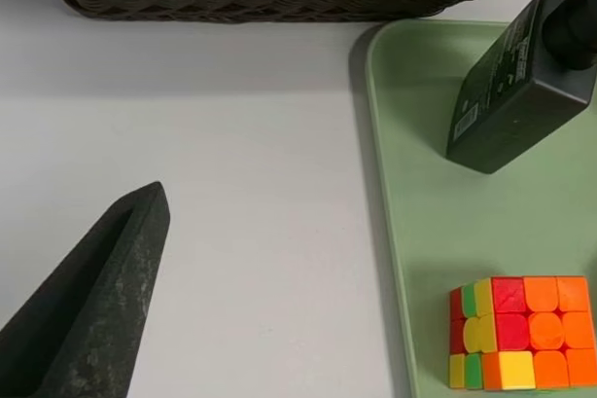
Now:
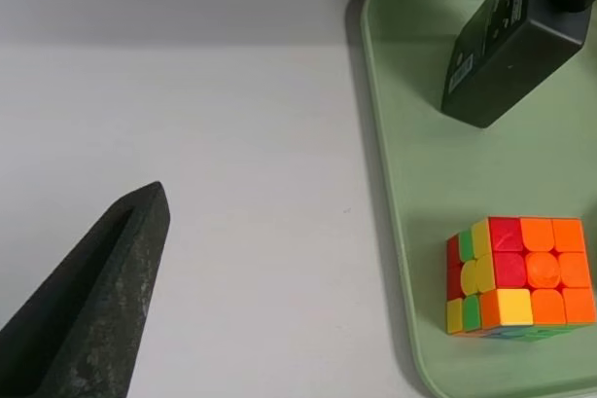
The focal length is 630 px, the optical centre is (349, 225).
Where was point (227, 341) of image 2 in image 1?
[226, 397]
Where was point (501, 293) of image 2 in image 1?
[503, 356]
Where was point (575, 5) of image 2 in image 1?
[580, 63]
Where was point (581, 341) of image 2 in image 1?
[587, 393]
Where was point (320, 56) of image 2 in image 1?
[323, 98]
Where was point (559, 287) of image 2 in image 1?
[562, 348]
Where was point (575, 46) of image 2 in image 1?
[580, 104]
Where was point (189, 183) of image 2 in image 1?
[190, 236]
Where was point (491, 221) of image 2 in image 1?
[494, 280]
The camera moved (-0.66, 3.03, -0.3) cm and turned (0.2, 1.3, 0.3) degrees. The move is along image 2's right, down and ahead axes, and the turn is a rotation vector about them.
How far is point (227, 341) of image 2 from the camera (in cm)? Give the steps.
Match in image 1: (226, 397)
Lens distortion: small
Without the rotation = (226, 397) rotated by (-0.2, -1.3, -0.3) degrees = (212, 401)
Parallax in y = 401 − 341 = 60 px
Pixels from centre = 401 − 225 = 176 px
Depth = (focal length × move down − pixels from centre × move ahead) ÷ parallax = (630 × 3.03 − 176 × (-0.3)) ÷ 60 = (1908.9 − (-52.8)) ÷ 60 = 1961.7 ÷ 60 = 32.7 cm
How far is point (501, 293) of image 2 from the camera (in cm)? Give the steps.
Match in image 1: (503, 356)
Lens distortion: small
Without the rotation = (503, 356) rotated by (-0.2, -1.3, -0.3) degrees = (489, 357)
Parallax in y = 357 − 293 = 64 px
Pixels from centre = 357 − 225 = 132 px
Depth = (focal length × move down − pixels from centre × move ahead) ÷ parallax = (630 × 3.03 − 132 × (-0.3)) ÷ 64 = (1908.9 − (-39.6)) ÷ 64 = 1948.5 ÷ 64 = 30.4 cm
